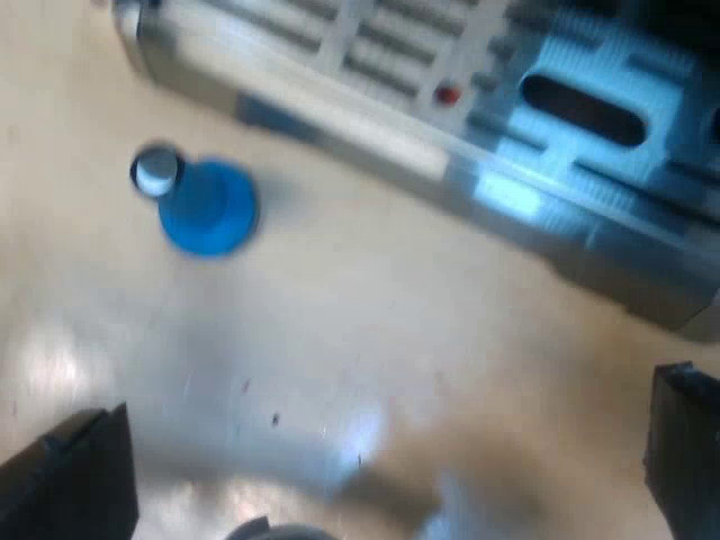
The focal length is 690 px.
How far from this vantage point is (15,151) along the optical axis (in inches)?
15.22

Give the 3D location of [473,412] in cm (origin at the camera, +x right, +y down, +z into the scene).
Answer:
(5.0, 6.3, 33.4)

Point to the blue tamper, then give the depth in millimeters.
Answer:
[205, 205], 327 millimeters

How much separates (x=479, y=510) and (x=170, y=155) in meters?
0.216

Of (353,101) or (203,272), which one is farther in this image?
(203,272)

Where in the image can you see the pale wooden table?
[371, 326]

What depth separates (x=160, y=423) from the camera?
13.93 inches

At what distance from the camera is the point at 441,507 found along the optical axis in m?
0.330

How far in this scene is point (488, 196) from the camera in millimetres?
293

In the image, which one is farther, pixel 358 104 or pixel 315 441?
pixel 315 441

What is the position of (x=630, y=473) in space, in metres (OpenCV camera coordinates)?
(0.121, 0.088, 0.322)

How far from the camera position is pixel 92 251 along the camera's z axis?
14.65 inches

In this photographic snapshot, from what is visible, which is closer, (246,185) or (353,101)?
(353,101)

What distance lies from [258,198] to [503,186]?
0.137m

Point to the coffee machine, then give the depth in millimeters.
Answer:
[450,124], 295 millimeters

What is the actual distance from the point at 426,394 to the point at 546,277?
0.082 metres

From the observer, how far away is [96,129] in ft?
1.252

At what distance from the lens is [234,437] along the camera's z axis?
1.142 feet

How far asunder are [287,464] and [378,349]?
0.073m

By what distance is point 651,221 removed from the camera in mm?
278
